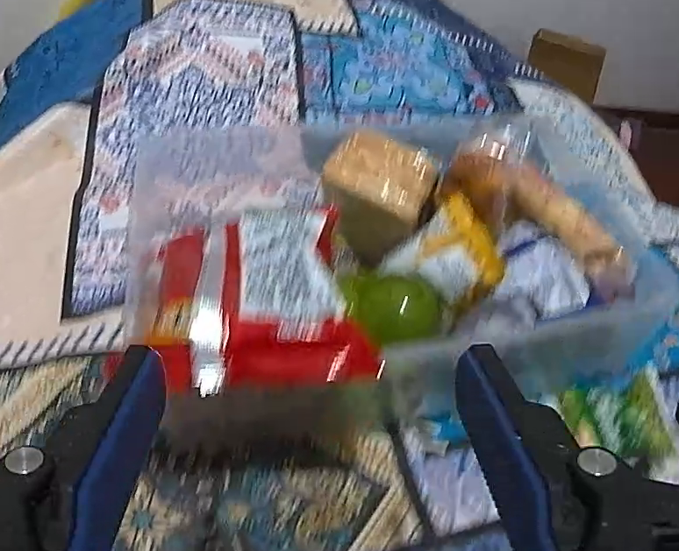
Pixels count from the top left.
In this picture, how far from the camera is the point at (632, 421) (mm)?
Roughly 239mm.

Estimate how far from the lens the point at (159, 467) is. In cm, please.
Roughly 22.6cm.

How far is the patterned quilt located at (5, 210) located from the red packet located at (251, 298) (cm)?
Roughly 24.2cm.

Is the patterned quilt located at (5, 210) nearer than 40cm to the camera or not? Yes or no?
Yes.

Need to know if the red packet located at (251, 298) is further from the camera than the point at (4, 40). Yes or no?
No.

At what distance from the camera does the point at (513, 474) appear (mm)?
Roughly 84mm.

